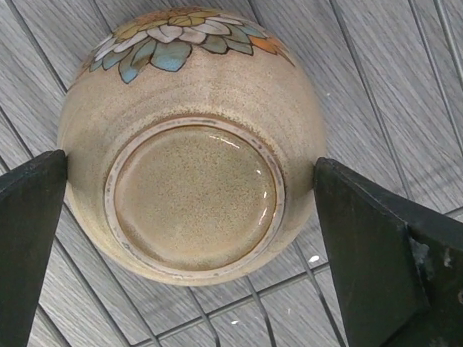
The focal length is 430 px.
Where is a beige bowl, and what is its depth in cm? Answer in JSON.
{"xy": [192, 137], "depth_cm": 13.1}
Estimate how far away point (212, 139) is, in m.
0.131
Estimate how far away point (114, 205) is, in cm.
13.6
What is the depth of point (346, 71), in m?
0.215
